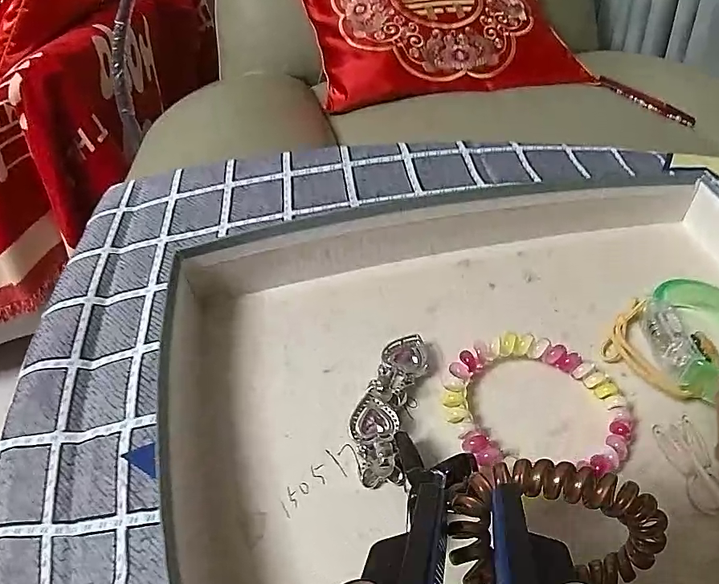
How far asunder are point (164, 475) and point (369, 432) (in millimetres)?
71

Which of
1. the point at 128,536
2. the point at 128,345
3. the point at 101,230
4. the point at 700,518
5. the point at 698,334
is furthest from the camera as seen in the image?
the point at 101,230

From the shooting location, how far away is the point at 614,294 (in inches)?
8.45

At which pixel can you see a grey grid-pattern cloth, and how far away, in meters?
(64, 465), 0.179 meters

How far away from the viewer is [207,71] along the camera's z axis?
113.0 centimetres

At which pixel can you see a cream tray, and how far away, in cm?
(273,336), 21.2 cm

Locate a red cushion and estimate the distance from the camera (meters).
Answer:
(434, 15), 0.655 meters

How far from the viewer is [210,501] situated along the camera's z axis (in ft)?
0.512

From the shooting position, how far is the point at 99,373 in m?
0.217

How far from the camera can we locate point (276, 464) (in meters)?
0.168

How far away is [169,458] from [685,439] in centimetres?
18.8

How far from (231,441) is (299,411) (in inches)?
1.12

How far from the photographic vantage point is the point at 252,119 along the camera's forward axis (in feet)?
1.763

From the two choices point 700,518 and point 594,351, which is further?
point 594,351

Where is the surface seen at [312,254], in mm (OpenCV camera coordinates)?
(-22, -18, 228)

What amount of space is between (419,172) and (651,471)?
226mm

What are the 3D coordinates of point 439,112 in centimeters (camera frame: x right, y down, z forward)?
(9.4, -23.4, 61.0)

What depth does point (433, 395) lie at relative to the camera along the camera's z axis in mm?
182

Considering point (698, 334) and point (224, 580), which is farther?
point (698, 334)

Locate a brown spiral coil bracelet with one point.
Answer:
(594, 505)

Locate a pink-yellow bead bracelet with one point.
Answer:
(546,401)

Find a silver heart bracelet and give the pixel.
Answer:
[386,409]

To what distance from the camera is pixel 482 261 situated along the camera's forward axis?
236mm
